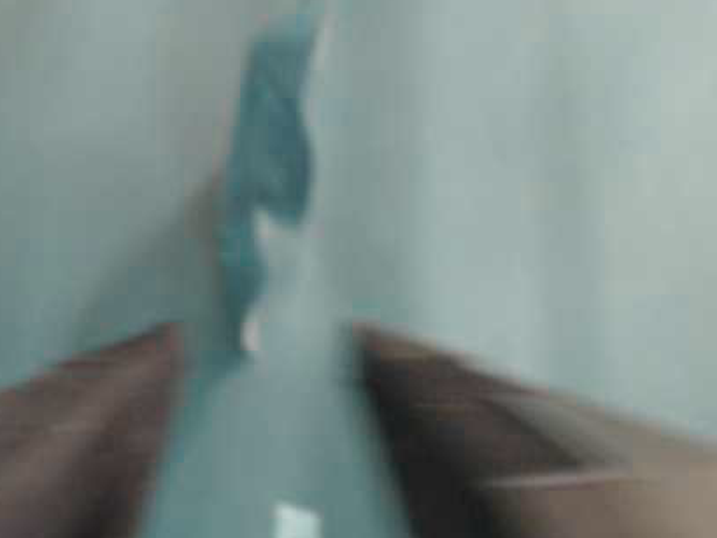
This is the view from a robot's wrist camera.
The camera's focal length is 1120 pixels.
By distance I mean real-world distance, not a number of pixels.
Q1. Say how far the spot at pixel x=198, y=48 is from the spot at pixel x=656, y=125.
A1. 18.7 cm

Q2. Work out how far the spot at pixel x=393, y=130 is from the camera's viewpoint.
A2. 43.3 cm

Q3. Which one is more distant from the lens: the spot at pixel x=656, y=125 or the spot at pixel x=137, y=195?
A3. The spot at pixel x=656, y=125

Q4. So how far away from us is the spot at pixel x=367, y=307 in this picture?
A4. 37.8 cm

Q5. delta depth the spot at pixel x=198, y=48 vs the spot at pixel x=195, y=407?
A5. 9.6 cm

